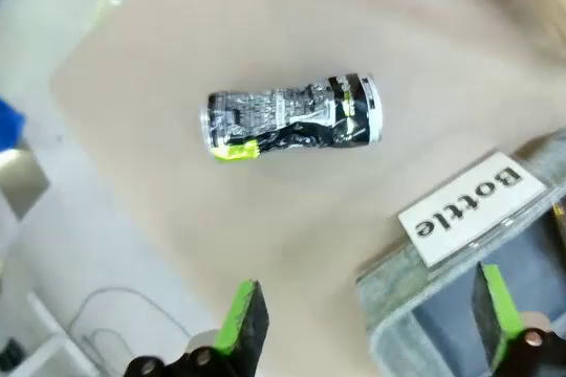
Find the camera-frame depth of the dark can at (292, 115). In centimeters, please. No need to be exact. I'd estimate 27 cm.
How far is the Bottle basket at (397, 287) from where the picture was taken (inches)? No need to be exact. That's 11 in.
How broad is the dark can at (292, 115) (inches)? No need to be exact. That'd be about 2 in.
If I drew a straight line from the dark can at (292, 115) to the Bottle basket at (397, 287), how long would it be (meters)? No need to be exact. I get 0.15 m.
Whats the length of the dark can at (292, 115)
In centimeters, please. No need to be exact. Probably 13 cm.
